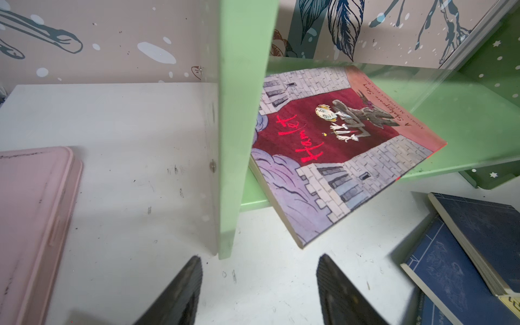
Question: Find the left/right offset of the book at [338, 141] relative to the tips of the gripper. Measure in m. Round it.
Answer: 0.07 metres to the right.

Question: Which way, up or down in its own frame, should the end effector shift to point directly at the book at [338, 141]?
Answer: Up.

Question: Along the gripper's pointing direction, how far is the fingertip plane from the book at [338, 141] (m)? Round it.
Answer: Roughly 0.08 metres.

